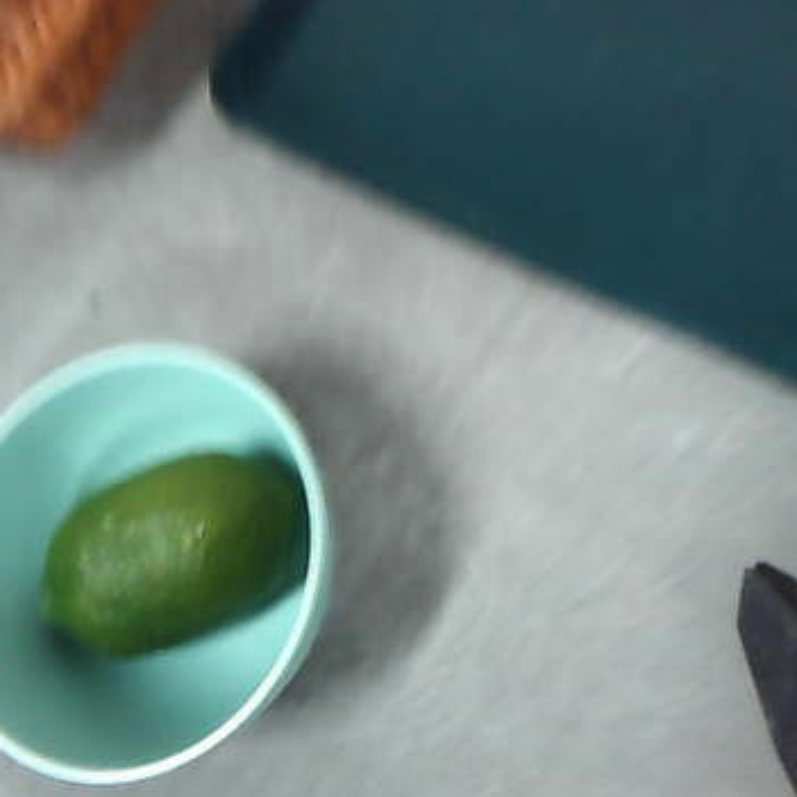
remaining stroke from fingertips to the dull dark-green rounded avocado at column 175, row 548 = 14 cm
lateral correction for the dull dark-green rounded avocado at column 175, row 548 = Left
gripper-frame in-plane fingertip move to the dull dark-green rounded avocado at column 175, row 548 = Left by 5 cm and down by 8 cm
